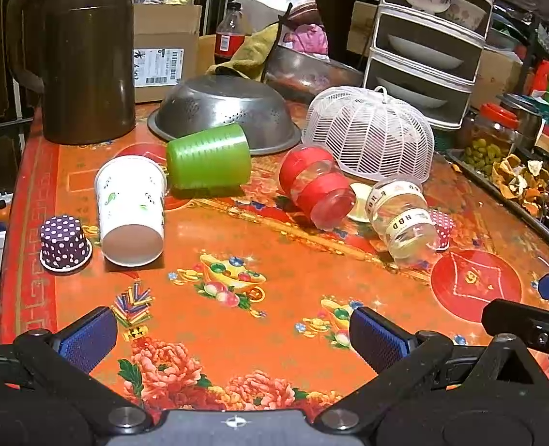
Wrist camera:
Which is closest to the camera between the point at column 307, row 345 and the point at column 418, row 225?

the point at column 307, row 345

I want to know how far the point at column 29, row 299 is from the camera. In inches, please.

approx. 9.2in

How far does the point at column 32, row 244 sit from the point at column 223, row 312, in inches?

approx. 7.7in

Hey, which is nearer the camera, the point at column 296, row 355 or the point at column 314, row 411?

the point at column 314, row 411

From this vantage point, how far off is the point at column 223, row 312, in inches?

approx. 10.8in

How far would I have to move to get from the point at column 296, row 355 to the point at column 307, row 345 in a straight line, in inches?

approx. 0.5in

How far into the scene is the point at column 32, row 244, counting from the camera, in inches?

approx. 11.2in

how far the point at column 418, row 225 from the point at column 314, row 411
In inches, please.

approx. 7.9in

